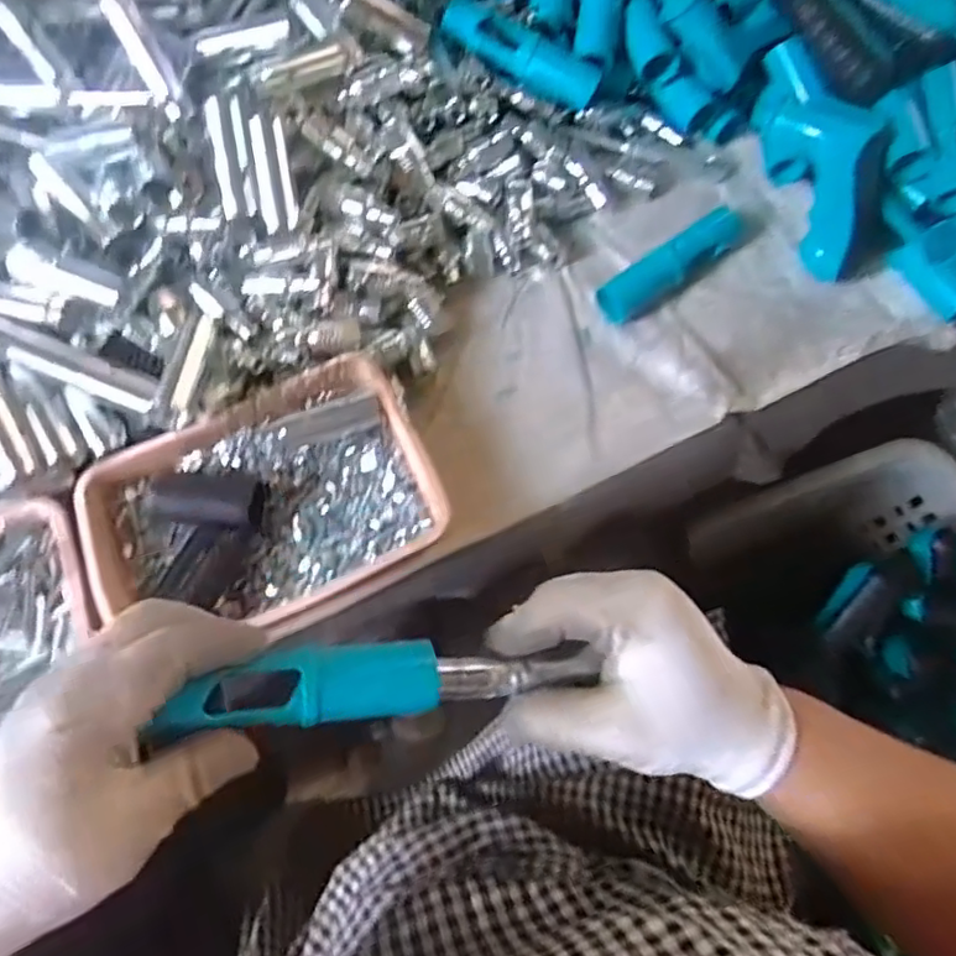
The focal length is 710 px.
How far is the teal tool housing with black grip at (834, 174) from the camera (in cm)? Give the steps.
Edges: (778, 44), (864, 259)
Real size ≈ 17.1 cm
Size in pixels = √((864 − 778)² + (259 − 44)²) = 232 px
Distance = focal length × real size ÷ size in pixels = 710 × 17.1 ÷ 232 = 52.3 cm
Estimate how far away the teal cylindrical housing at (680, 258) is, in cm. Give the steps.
Edges: (603, 315), (742, 218)
Real size ≈ 12.4 cm
Size in pixels = √((742 − 603)² + (315 − 218)²) = 169 px
Distance = focal length × real size ÷ size in pixels = 710 × 12.4 ÷ 169 = 52.1 cm
